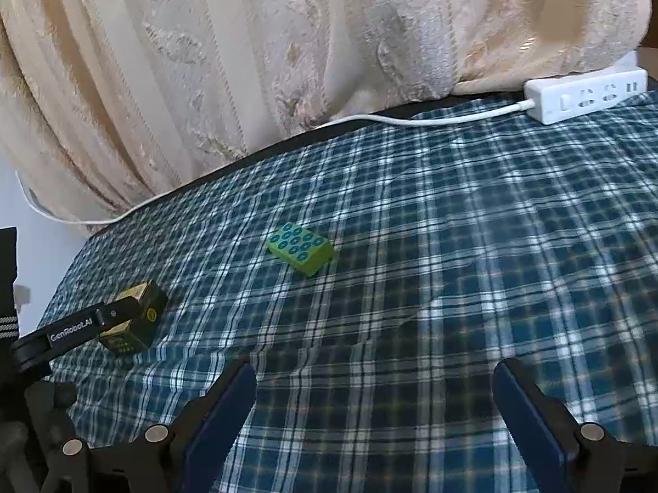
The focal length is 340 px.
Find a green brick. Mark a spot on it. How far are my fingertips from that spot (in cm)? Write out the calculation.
Where the fingertips would meet: pixel (379, 362), depth ≈ 12.9 cm
Green brick: pixel (299, 249), depth ≈ 23.6 cm
Forward = object depth − fingertip depth = 23.6 − 12.9 = 10.7 cm
Right of the fingertips ≈ -5.6 cm
Down from the fingertips ≈ -5.0 cm
Straight-line distance = √(forward² + right² + down²) = √(10.7² + (-5.6)² + (-5.0)²) = 13.1 cm
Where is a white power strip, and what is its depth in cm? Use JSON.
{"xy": [585, 95], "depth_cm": 25.9}
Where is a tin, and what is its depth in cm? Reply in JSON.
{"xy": [133, 318], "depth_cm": 22.9}
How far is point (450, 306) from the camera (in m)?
0.181
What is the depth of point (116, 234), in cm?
46.2
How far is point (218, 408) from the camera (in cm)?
8.0
